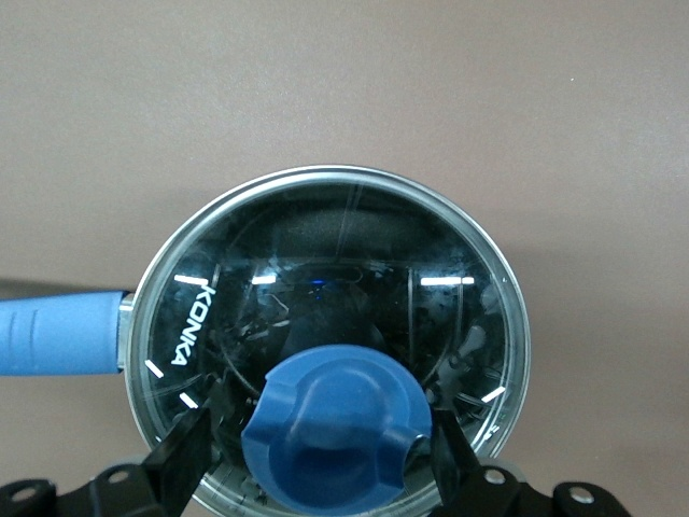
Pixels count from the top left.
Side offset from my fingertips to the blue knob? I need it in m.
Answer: Right 0.006 metres.
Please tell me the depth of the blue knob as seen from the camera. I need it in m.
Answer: About 0.132 metres.
